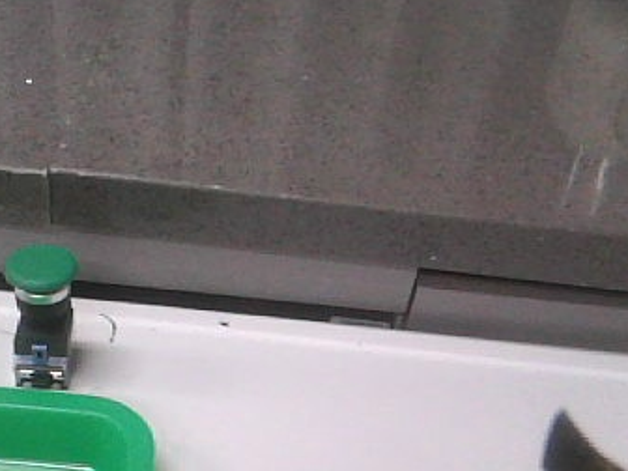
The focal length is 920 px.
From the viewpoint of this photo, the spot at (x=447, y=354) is 0.58 meters away.
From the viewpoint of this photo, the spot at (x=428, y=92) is 0.68 meters away.
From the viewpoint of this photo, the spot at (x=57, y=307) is 0.48 meters away.
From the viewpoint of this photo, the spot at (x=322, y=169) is 0.56 meters away.
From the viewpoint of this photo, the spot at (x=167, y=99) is 0.61 meters away.
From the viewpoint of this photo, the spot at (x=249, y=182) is 0.54 meters away.
